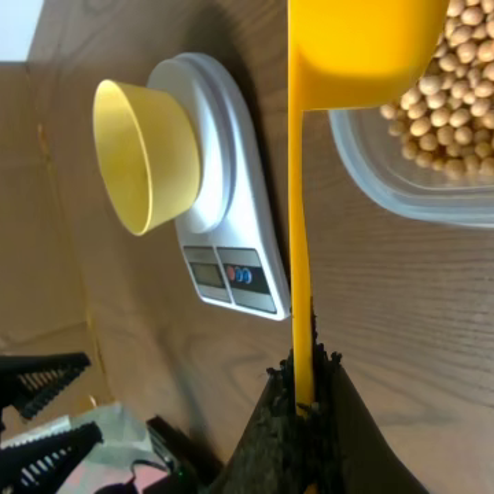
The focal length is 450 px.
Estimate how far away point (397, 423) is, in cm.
29.1
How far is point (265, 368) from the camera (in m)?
0.419
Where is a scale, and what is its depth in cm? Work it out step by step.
Pixel: (224, 227)
Edge pixels: (187, 54), (244, 311)
Apparent size = √((244 − 187)² + (311 − 54)²) = 263 px
Physical size ≈ 21.4 cm
Depth = focal length × physical size ÷ apparent size = 450 × 21.4 ÷ 263 = 36.6 cm
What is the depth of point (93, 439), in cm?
32.6
